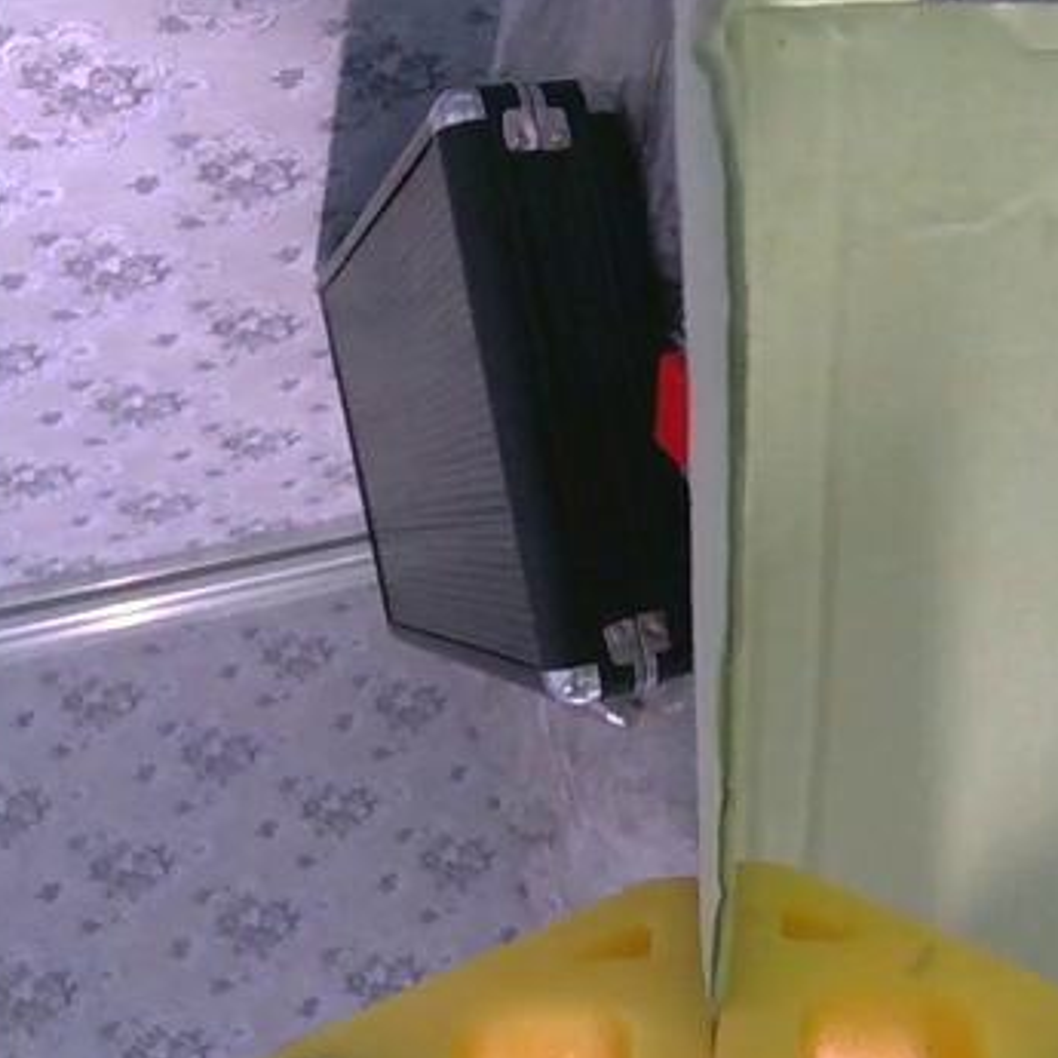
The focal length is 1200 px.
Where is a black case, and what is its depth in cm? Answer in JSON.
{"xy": [495, 305], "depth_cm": 38.5}
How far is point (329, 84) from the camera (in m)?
0.544
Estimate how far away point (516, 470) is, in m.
0.388
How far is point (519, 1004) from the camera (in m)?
0.072
